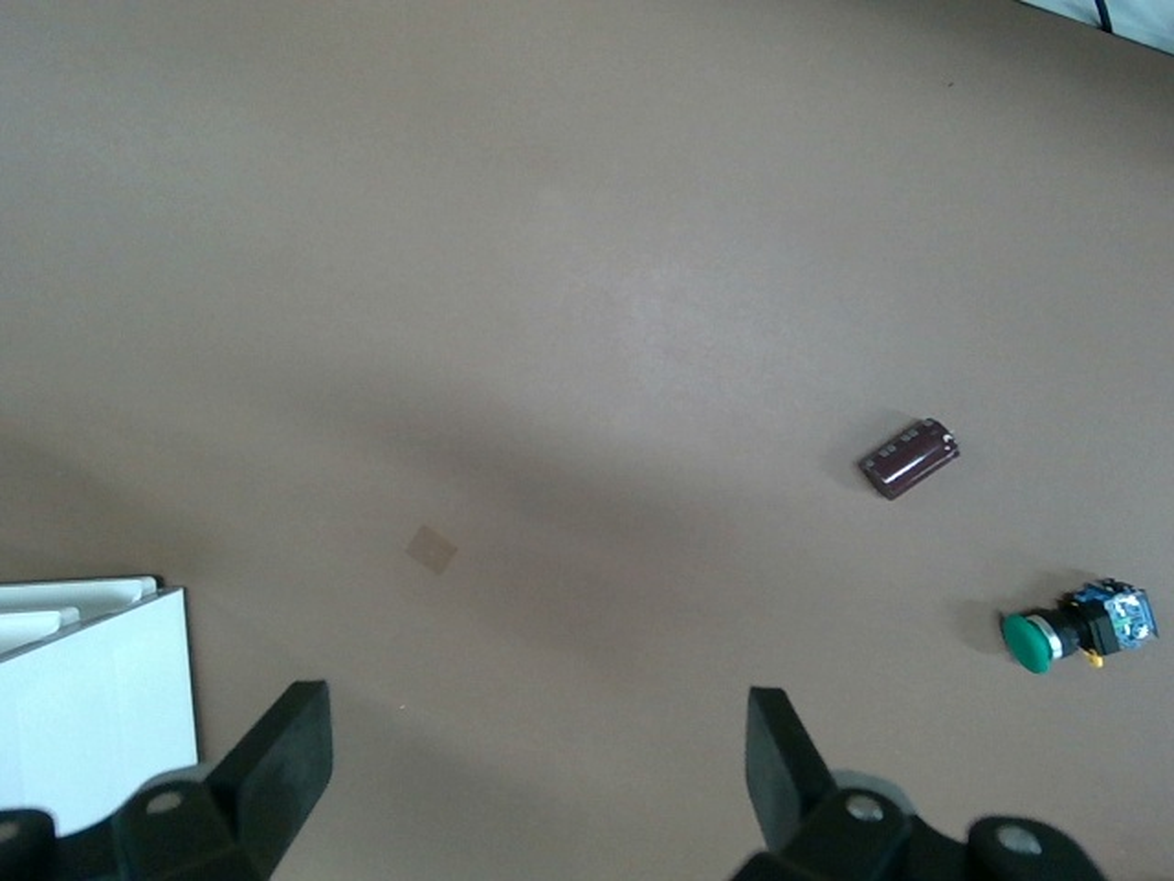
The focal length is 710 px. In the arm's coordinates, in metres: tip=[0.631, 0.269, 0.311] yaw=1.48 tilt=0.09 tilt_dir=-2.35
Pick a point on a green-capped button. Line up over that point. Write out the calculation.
Green-capped button: at (1074, 632)
Spot straight below the gripper: (603, 504)
Offset right in the picture ≈ 0.294 m
Offset up in the picture ≈ -0.078 m
Picture right, in the arm's axes = (cos(yaw), sin(yaw)) = (cos(1.48), sin(1.48)) = (0.091, 0.996)
Picture up, in the arm's axes = (-sin(yaw), cos(yaw)) = (-0.996, 0.091)
Move = offset right × picture right + offset up × picture up = 0.294 × (0.091, 0.996) + (-0.078) × (-0.996, 0.091) = (0.104, 0.286) m
Goal = tip + move = (0.631, 0.269) + (0.104, 0.286) = (0.735, 0.555) m
Length of the move = √(0.104² + 0.286²) = 0.304 m
Lined up already (within 0.02 m)? 0.304 ≥ 0.02, so no
